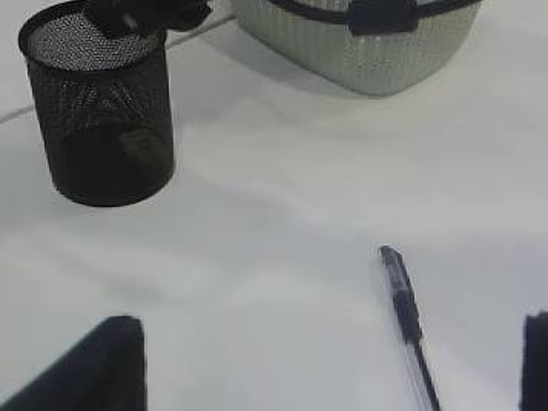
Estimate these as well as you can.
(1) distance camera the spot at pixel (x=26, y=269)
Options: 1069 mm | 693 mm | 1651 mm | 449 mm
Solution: 449 mm
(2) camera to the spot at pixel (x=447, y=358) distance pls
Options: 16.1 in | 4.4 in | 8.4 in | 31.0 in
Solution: 16.1 in
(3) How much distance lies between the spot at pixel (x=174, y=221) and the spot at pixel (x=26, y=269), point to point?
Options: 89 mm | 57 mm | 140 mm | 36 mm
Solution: 89 mm
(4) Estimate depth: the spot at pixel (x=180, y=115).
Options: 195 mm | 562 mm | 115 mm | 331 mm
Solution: 562 mm
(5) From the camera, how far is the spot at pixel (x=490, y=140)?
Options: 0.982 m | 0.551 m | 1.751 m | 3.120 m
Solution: 0.551 m
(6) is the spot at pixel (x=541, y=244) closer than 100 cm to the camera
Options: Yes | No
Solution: Yes
